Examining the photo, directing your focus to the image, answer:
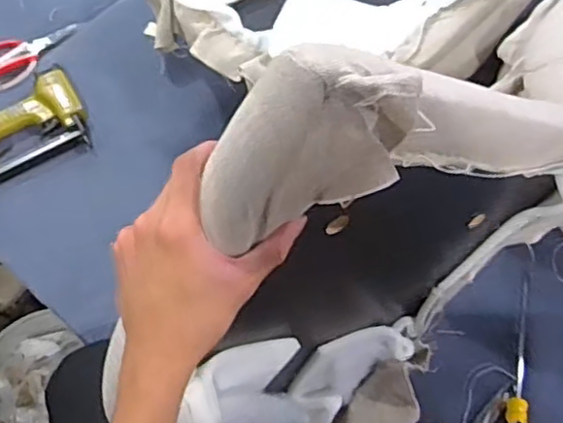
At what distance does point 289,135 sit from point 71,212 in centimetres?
65.1

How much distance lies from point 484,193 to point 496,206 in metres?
0.018

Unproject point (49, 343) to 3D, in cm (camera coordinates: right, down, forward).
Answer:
(-46.9, 26.8, 130.0)

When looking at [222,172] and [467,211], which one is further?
[467,211]

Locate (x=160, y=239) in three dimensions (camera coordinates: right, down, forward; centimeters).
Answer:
(-7.5, 1.7, 40.0)

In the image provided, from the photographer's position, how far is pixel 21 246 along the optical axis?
2.963 ft

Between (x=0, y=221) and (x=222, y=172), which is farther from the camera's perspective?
(x=0, y=221)

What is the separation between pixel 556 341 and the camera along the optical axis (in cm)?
82.6

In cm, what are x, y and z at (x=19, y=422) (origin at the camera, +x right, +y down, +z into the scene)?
(-50.6, 40.8, 124.2)

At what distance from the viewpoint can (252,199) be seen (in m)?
0.387

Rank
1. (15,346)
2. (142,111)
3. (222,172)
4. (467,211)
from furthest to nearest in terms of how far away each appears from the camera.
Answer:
(15,346) → (142,111) → (467,211) → (222,172)

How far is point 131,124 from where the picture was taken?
38.24 inches

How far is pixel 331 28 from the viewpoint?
2.889 feet

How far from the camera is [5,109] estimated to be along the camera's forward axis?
3.060 ft

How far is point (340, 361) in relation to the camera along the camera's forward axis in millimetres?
736

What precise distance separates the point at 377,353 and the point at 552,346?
25.3cm

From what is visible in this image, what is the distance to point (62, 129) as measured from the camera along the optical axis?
94.0 cm

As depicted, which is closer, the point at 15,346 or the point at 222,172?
the point at 222,172

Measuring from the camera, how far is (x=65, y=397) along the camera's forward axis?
745 mm

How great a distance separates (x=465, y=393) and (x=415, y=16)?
512mm

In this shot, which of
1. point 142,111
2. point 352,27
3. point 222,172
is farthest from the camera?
point 142,111

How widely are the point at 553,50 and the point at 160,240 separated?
588 mm

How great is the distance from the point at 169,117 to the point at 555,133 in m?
0.582
